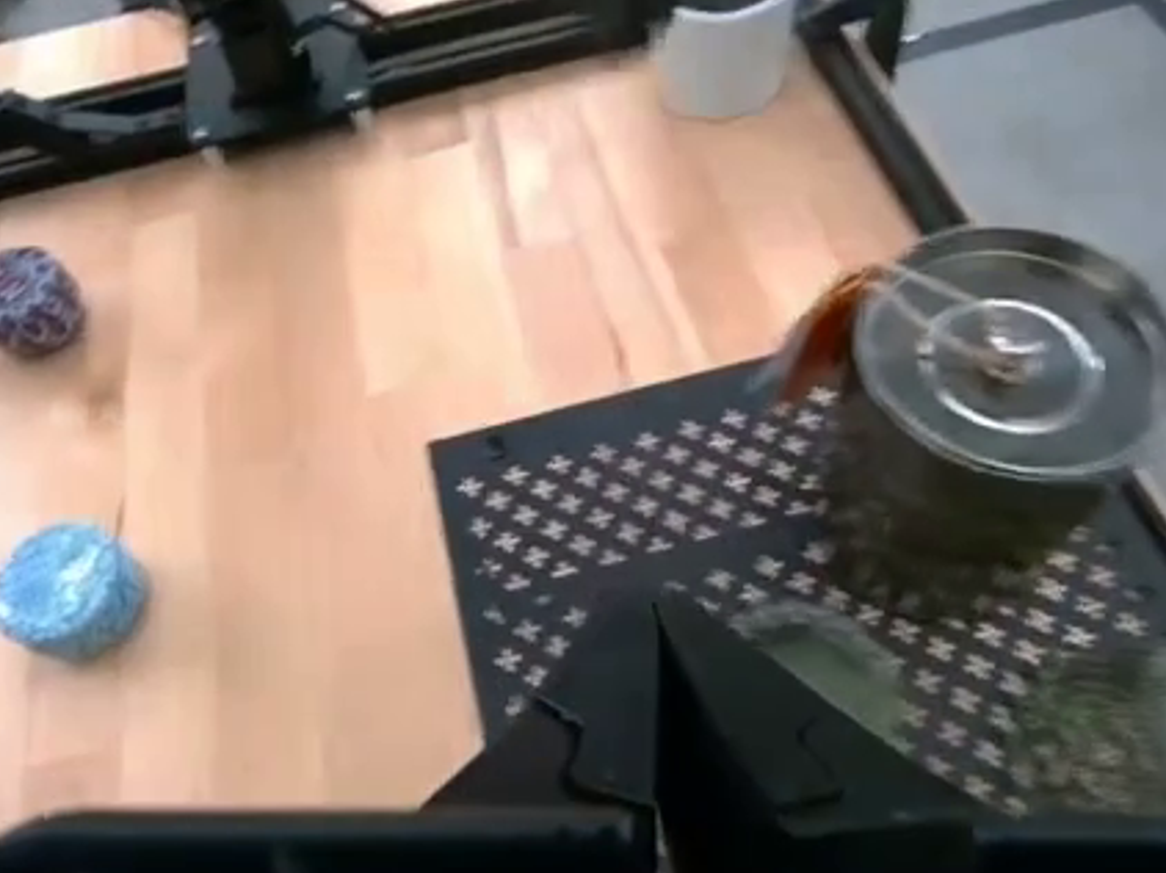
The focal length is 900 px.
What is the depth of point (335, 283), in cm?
55.2
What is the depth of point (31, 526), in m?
0.486
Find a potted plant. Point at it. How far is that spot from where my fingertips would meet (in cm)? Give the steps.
Where the fingertips would meet: pixel (658, 628), depth: about 10.9 cm
Potted plant: pixel (725, 40), depth: about 54.1 cm
Ahead = object depth - fingertip depth = 54.1 - 10.9 = 43.2 cm
Right of the fingertips: about 8.3 cm
Down from the fingertips: about -28.3 cm
Straight-line distance = sqrt(ahead^2 + right^2 + down^2) = sqrt(43.2^2 + 8.3^2 + (-28.3)^2) = 52.3 cm
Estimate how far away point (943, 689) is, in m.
0.265
